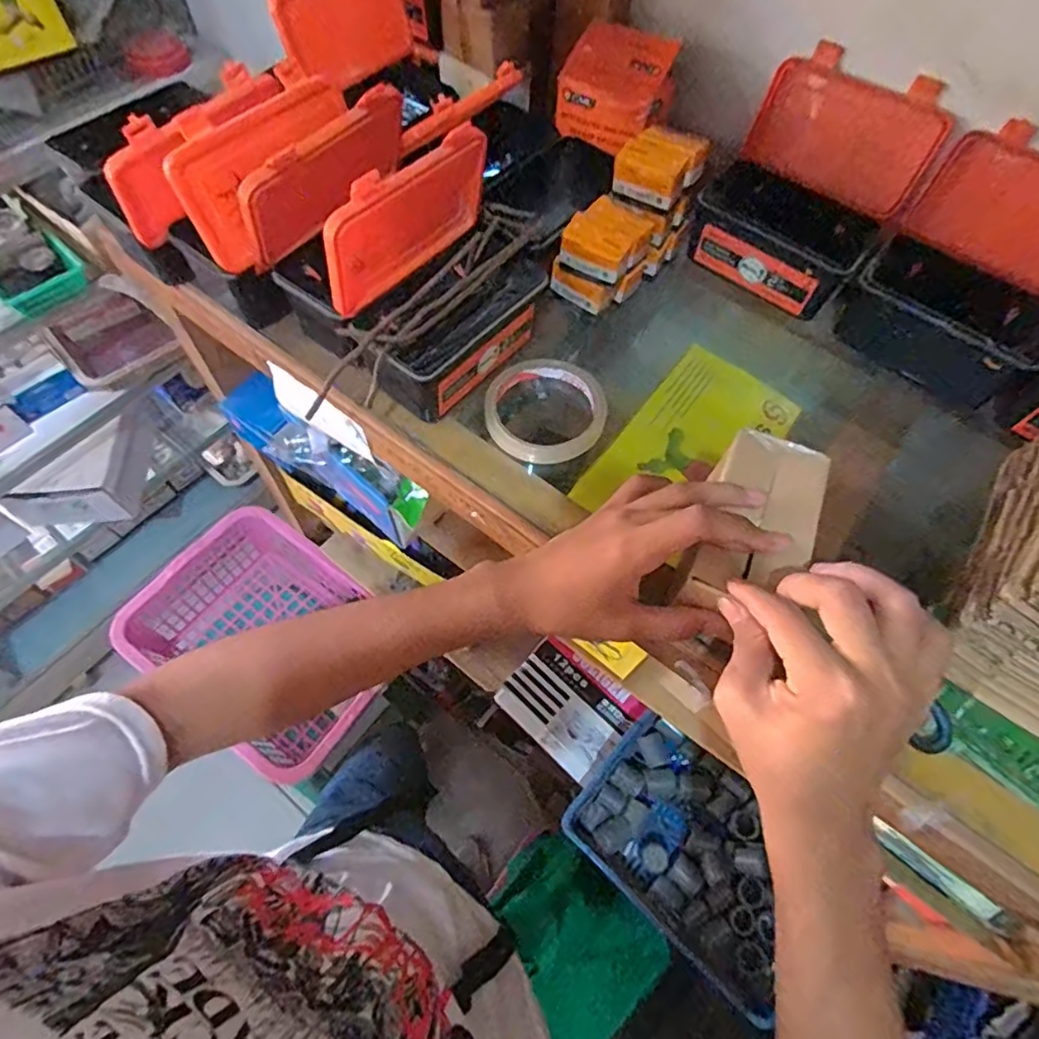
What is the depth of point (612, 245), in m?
0.47
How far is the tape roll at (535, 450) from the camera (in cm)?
46.0
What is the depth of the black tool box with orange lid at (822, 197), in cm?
49.4
